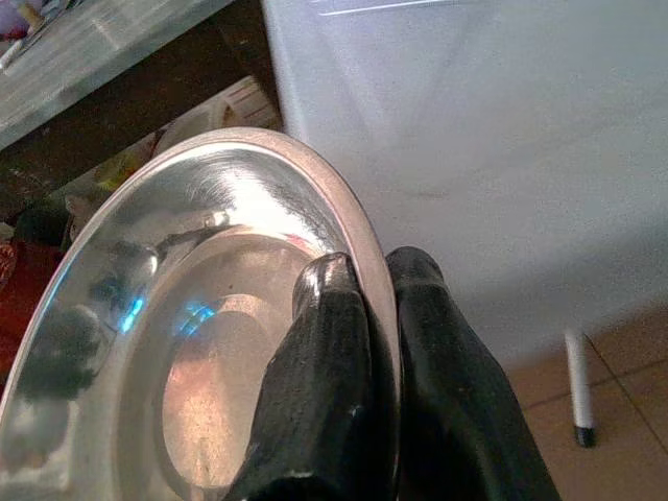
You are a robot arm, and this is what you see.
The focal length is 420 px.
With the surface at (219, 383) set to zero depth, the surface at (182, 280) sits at 1.0 inches.
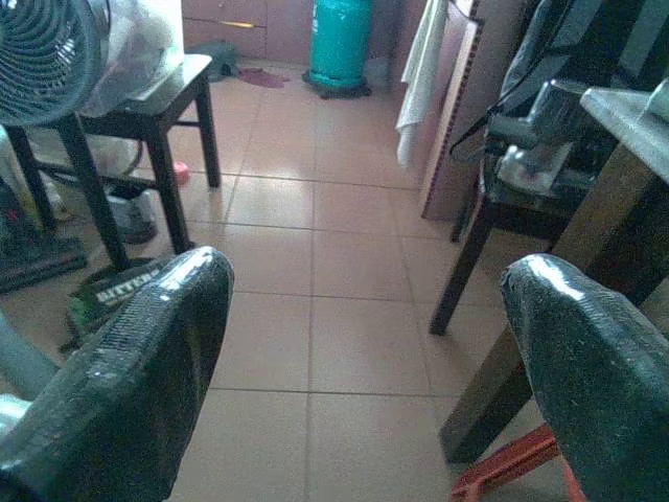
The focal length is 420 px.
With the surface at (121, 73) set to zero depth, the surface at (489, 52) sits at 7.4 inches.
